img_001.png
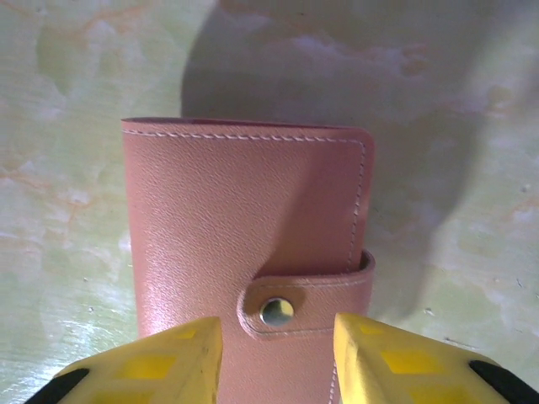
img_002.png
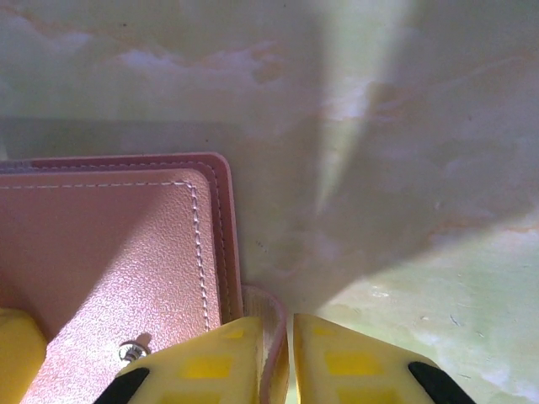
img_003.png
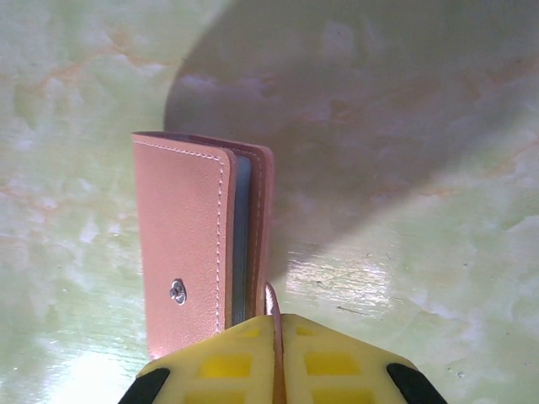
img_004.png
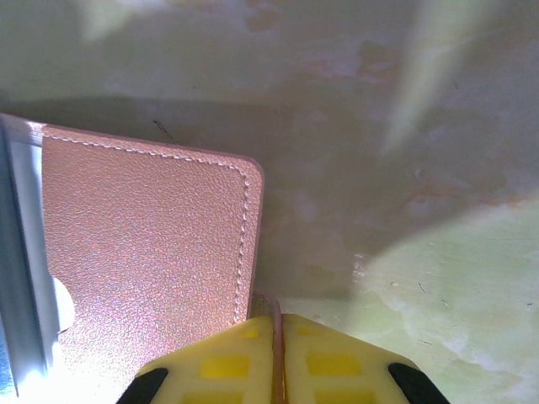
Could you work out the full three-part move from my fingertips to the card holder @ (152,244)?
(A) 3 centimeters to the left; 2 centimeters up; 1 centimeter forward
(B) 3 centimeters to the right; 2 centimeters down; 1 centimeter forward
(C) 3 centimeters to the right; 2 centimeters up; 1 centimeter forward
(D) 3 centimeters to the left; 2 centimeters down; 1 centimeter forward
A
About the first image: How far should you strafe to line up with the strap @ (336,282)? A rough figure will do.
2 centimeters to the right
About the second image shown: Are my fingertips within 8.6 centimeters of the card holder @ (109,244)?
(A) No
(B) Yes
B
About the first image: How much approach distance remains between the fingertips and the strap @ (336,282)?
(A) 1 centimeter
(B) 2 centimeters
A
